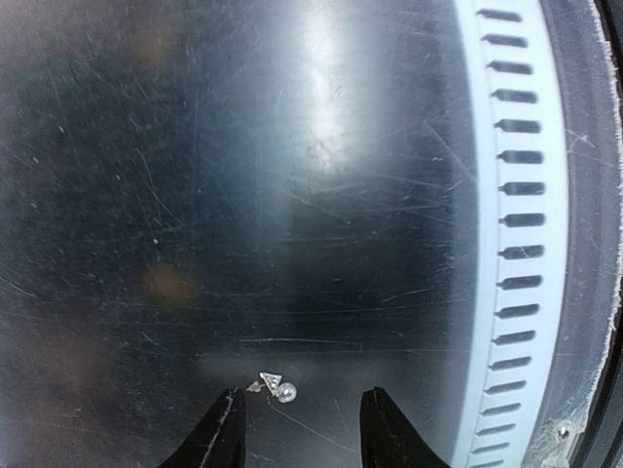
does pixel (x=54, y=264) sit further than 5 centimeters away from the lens yep
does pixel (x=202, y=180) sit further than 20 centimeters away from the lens nope
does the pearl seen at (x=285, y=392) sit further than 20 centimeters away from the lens nope
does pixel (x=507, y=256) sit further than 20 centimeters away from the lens nope
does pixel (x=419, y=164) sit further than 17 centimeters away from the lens nope
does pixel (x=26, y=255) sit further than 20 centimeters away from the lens nope
